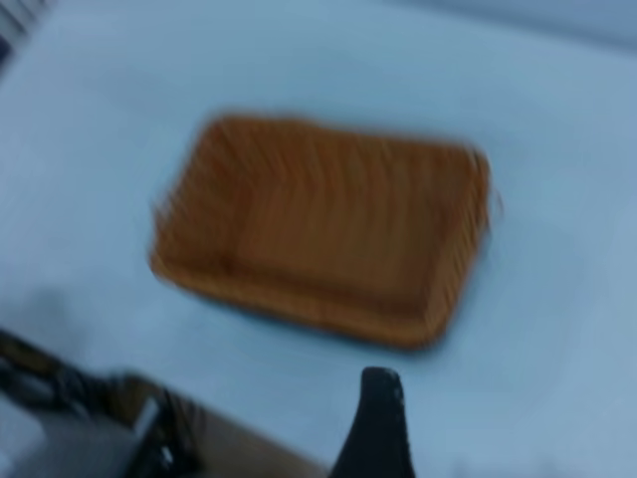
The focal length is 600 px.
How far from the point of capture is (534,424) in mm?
576

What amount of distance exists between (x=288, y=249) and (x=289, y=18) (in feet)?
1.061

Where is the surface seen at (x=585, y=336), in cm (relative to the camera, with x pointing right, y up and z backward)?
(26.4, -8.9, -59.1)

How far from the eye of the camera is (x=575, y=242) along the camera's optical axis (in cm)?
62.2

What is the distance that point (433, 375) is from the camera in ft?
2.003

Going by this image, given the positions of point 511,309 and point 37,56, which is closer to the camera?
point 511,309

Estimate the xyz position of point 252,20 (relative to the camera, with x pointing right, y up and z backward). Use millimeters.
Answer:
(-81, 299, -813)

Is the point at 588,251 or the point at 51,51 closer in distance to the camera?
the point at 588,251

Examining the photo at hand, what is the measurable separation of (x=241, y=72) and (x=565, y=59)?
15.43 inches

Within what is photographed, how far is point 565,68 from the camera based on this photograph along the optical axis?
69.0cm

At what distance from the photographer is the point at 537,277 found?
24.38 inches

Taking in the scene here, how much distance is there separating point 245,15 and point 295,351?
0.460 m

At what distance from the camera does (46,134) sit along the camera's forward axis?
2.714ft

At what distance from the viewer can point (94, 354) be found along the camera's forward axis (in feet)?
2.314

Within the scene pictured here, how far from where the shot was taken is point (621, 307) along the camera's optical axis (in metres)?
0.592

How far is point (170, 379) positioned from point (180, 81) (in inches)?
15.37

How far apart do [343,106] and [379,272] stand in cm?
21.9

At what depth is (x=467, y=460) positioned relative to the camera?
0.579 m

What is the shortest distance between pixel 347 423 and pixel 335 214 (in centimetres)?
22.7

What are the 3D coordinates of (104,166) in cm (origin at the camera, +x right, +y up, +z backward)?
(-27.0, 10.0, -78.8)

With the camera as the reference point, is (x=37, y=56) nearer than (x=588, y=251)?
No
